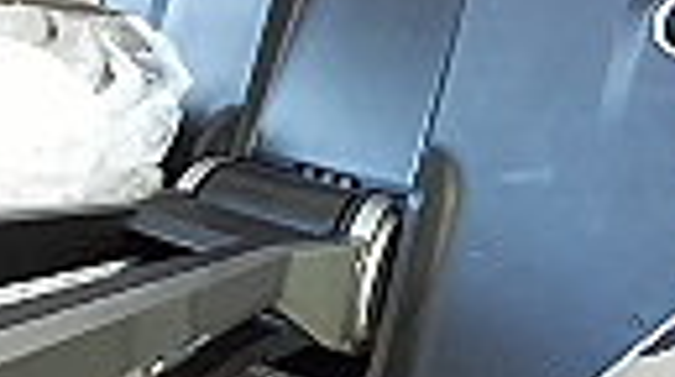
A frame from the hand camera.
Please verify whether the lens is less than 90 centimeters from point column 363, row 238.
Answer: yes
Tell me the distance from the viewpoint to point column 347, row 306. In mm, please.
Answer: 341
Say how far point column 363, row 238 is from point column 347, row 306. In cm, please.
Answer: 5.0
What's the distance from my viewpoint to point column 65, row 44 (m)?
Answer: 0.345
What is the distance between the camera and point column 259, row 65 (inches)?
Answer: 18.9
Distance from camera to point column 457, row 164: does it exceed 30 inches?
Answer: no
